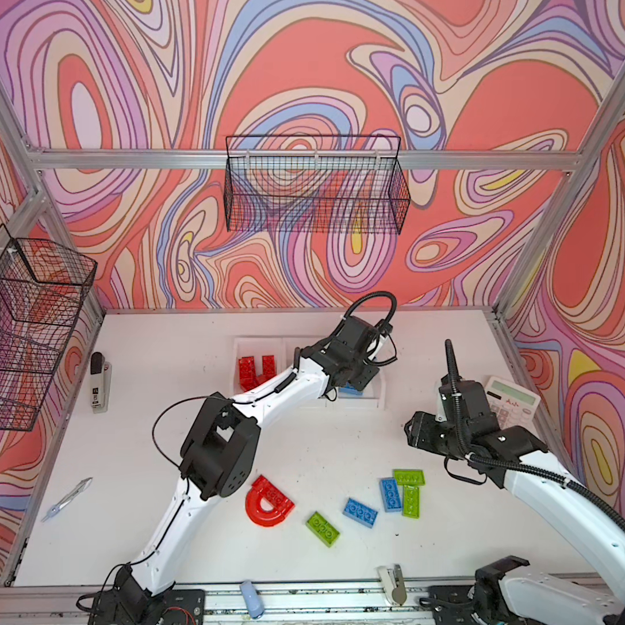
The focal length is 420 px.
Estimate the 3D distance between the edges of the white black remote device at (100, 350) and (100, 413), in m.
0.168
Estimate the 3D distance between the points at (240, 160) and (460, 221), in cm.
57.1
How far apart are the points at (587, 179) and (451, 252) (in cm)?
32.6
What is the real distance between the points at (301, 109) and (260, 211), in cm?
25.3
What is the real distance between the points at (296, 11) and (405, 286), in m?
0.712
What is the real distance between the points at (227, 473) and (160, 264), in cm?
76.2
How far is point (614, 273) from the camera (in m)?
0.851
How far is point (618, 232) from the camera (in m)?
0.846
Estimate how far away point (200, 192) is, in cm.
101.0
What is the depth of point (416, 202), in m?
1.043
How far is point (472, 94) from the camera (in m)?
0.860
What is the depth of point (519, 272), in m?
1.172
